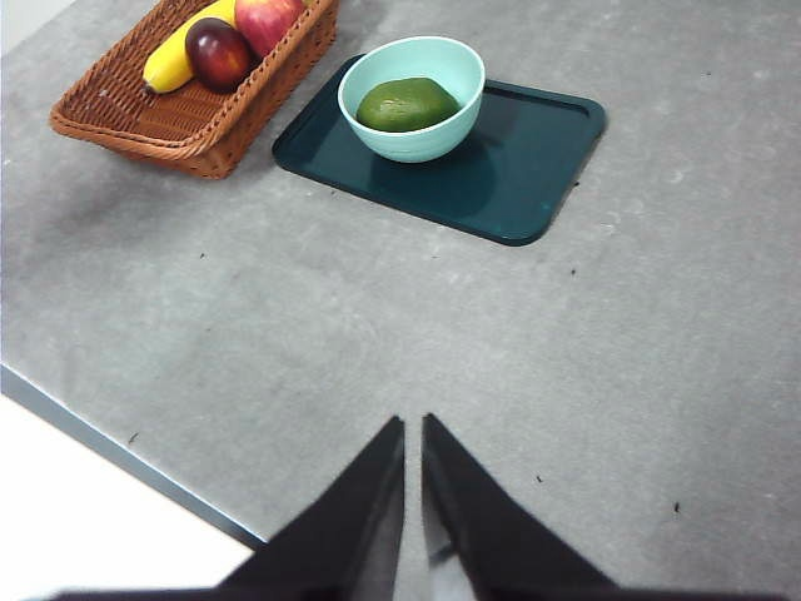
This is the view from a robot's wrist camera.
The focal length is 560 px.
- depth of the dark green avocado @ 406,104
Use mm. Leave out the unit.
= 456
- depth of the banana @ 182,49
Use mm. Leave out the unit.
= 564
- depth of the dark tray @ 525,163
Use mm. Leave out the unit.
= 466
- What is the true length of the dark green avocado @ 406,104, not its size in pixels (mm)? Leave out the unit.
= 81
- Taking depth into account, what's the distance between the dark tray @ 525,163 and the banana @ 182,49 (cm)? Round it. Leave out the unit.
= 36
